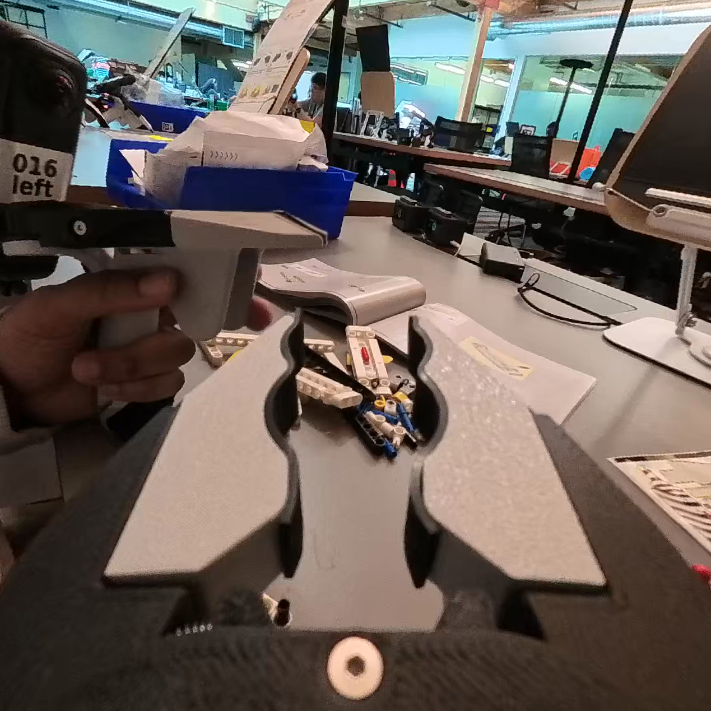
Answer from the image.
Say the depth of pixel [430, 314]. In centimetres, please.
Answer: 46 cm
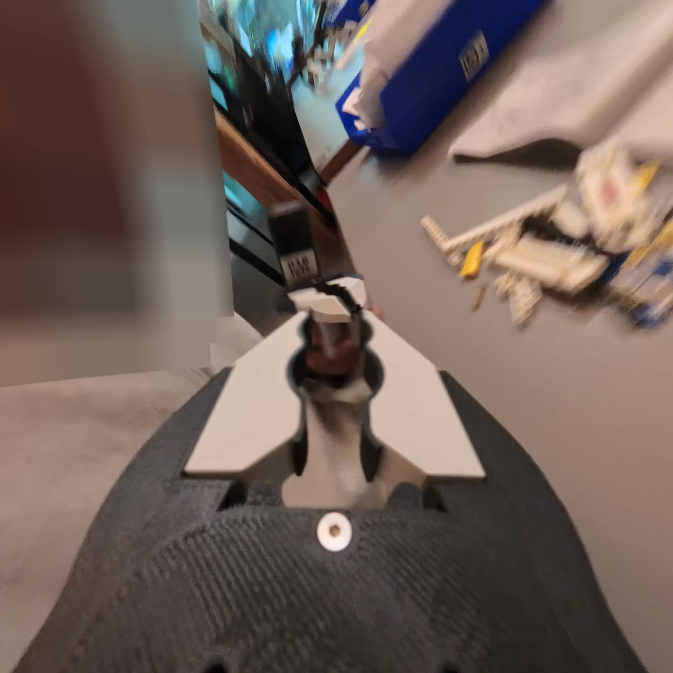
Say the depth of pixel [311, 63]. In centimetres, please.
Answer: 130 cm
